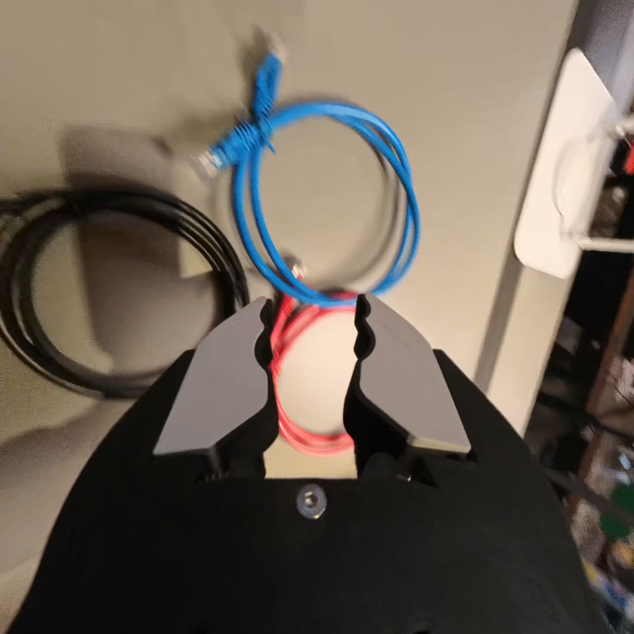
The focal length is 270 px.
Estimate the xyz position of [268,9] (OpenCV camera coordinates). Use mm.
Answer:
(-29, -182, 158)

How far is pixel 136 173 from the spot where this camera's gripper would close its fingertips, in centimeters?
12.1

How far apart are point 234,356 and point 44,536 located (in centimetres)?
20.0

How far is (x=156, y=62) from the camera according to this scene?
140 mm

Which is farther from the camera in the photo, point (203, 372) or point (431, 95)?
point (431, 95)

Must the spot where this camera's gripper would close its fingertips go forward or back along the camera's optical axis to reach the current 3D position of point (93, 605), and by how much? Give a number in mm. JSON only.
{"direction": "back", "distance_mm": 106}

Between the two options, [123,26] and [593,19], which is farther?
[593,19]

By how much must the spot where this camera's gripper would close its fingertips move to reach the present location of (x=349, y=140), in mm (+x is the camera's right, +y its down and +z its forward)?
(26, -124, 55)

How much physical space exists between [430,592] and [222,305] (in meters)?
0.17

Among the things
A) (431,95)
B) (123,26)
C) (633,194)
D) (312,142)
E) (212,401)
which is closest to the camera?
(212,401)

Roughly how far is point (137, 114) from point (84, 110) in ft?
0.07

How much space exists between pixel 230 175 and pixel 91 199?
7.4cm

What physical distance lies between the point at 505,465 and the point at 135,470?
8.2 centimetres

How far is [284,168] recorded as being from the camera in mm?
182

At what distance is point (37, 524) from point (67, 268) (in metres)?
0.16

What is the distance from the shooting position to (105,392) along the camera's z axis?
0.15 metres

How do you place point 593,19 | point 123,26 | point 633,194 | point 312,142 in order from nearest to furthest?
point 123,26 < point 312,142 < point 593,19 < point 633,194

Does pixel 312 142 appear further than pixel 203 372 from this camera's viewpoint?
Yes

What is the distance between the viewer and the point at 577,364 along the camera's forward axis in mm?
1233

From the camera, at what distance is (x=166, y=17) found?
5.44 inches

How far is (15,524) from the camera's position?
156 millimetres

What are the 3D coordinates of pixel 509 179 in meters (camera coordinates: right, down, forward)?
(0.211, -0.151, 0.293)

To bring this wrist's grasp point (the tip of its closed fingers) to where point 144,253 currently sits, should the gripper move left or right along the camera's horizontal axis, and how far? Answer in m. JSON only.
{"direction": "left", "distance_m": 0.100}

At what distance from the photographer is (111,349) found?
159mm

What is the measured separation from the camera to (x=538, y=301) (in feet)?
1.25

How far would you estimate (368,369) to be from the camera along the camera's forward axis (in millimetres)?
84

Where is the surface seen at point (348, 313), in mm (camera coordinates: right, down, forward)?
(28, -3, 234)
